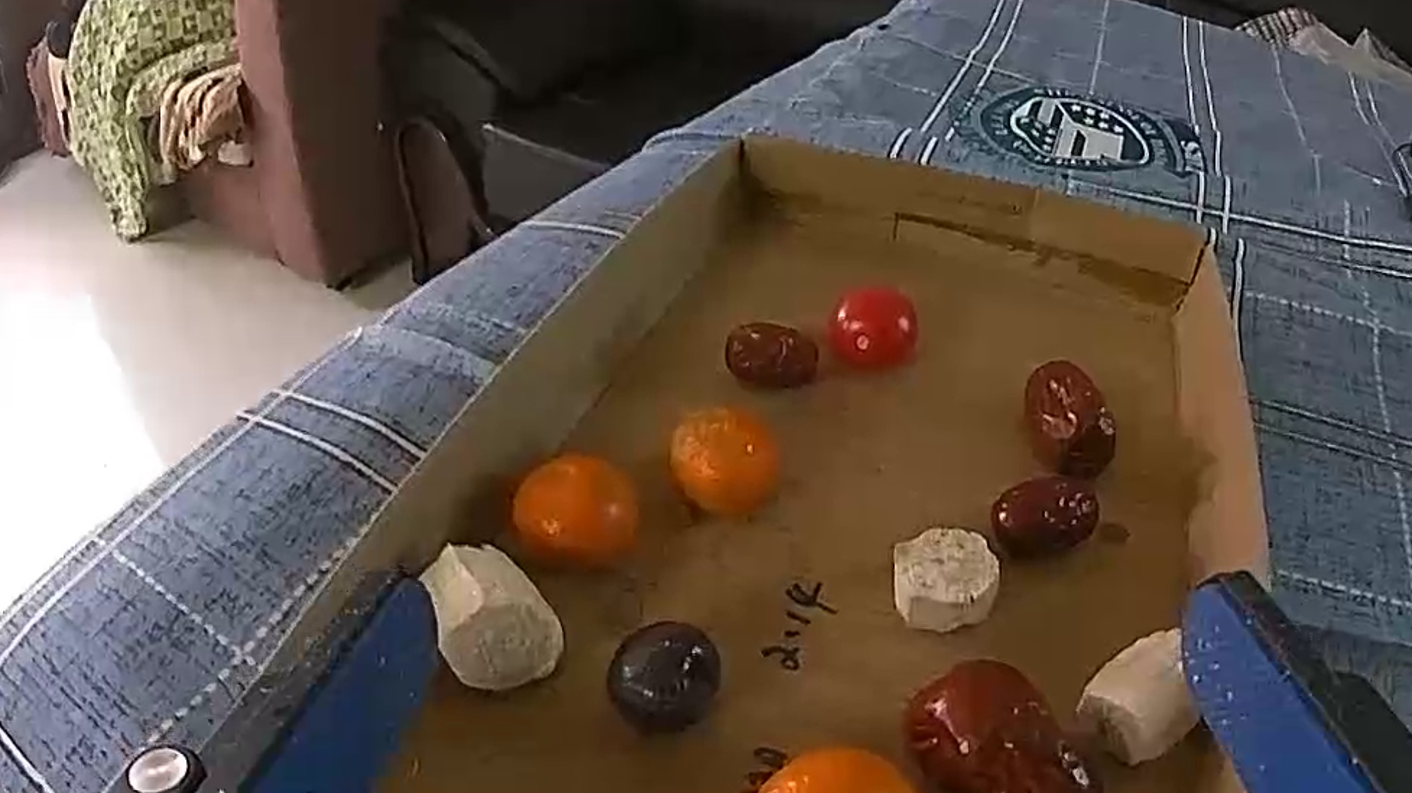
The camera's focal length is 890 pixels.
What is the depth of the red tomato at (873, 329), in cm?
29.7
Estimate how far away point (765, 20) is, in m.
1.504
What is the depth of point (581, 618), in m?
0.210
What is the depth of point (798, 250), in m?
0.362
